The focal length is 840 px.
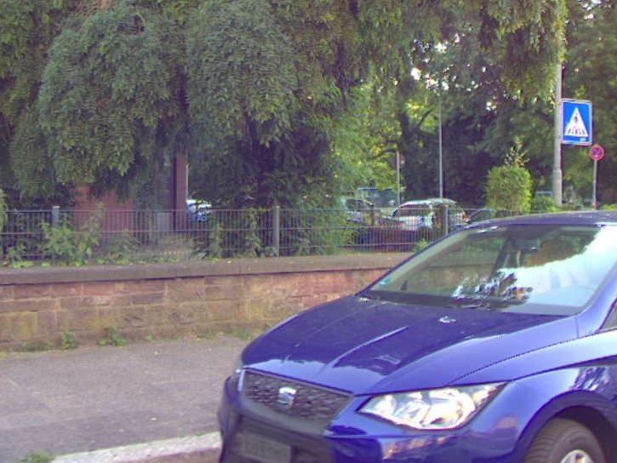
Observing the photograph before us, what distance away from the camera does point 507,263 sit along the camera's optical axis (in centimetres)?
556

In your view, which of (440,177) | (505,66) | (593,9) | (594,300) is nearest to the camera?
(594,300)

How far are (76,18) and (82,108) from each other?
1169 millimetres

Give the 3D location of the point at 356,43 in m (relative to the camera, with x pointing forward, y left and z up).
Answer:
(9.66, -0.53, 2.08)

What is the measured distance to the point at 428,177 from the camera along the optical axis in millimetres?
42238

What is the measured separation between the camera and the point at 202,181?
11.3m

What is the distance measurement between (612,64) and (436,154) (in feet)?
33.8

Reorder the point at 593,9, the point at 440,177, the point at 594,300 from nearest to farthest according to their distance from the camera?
the point at 594,300, the point at 593,9, the point at 440,177

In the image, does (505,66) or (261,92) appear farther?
(505,66)

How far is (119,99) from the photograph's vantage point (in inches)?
314

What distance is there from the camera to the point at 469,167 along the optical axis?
39.7 meters

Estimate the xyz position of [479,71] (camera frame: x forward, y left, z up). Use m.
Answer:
(34.31, -6.72, 6.18)

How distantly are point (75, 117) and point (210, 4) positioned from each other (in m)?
1.71

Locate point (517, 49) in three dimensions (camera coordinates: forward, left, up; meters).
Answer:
(9.37, -2.23, 1.91)

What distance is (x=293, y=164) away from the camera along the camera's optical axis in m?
10.5

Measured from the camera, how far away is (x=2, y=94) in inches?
351

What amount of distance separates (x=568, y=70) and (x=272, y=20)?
76.8 feet

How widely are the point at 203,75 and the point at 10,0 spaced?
8.26 ft

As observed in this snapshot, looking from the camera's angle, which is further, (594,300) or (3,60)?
(3,60)

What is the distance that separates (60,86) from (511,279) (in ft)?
15.8

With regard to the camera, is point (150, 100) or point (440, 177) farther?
point (440, 177)

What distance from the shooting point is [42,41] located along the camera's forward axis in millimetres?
8882

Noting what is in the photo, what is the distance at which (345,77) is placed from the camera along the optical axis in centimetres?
1205
